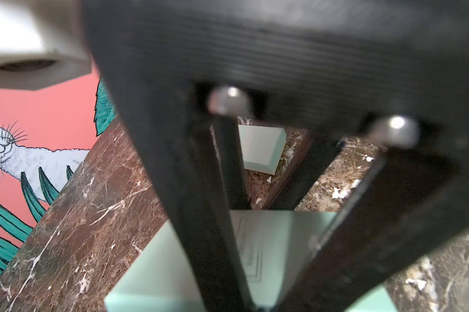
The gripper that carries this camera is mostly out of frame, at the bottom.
- lateral correction for the mint-green lift-off lid at pixel (156,311): left
